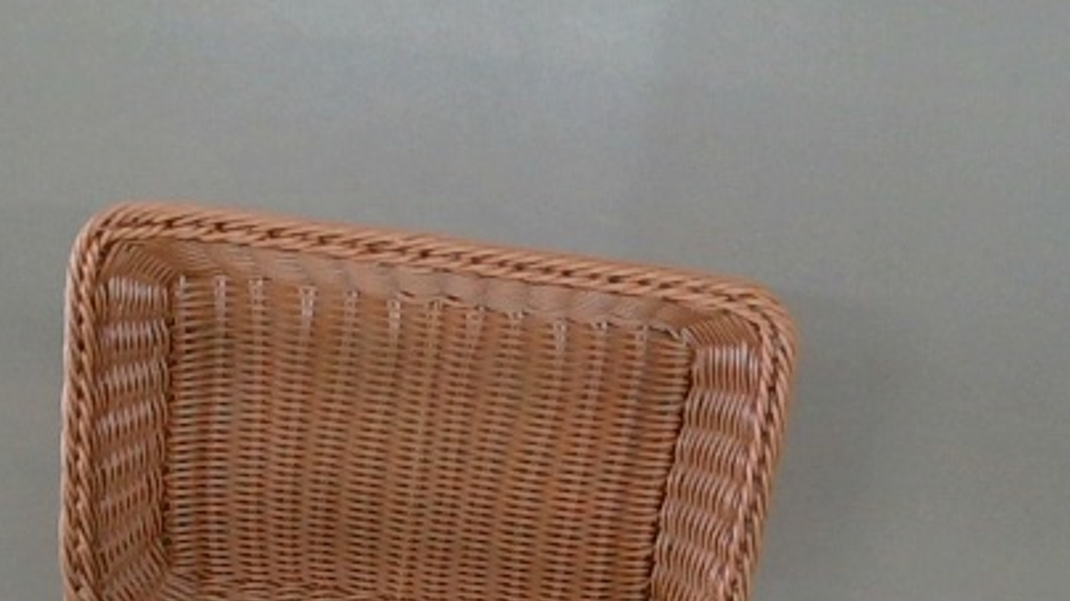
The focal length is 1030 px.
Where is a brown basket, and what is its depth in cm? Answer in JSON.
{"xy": [393, 469], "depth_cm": 55.7}
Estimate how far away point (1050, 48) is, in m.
0.49
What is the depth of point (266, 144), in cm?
52.2
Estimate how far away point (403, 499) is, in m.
0.56
